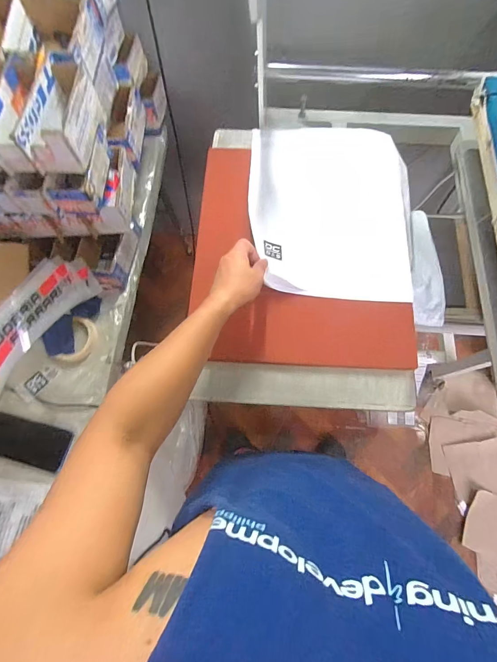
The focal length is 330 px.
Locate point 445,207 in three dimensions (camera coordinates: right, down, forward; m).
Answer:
(0.793, -0.498, 1.256)

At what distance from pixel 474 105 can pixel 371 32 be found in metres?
0.344

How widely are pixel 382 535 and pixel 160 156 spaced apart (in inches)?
38.99

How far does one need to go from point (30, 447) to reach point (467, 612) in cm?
80.1

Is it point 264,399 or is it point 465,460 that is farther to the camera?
point 465,460

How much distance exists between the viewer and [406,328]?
58.5cm

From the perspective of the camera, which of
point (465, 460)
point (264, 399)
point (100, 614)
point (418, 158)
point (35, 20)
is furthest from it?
point (465, 460)

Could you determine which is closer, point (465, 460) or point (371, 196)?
point (371, 196)

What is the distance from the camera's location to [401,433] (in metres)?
1.412

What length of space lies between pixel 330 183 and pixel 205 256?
1.084ft

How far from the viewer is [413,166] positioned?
1.148 meters

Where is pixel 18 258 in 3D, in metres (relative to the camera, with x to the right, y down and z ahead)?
(-0.477, -0.154, 0.699)

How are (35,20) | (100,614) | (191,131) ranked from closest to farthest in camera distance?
(100,614)
(35,20)
(191,131)

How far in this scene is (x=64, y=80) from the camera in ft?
1.900

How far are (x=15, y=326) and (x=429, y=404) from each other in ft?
4.954

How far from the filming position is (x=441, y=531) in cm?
130.6

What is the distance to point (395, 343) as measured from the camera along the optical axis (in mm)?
588

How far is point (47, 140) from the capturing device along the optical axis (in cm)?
49.6

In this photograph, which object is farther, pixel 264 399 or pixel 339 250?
pixel 339 250

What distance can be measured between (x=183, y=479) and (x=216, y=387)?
663 mm

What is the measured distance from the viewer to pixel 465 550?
1294 mm

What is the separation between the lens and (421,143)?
3.562 feet

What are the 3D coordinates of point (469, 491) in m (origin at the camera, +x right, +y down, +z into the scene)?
(0.917, 0.663, 1.341)
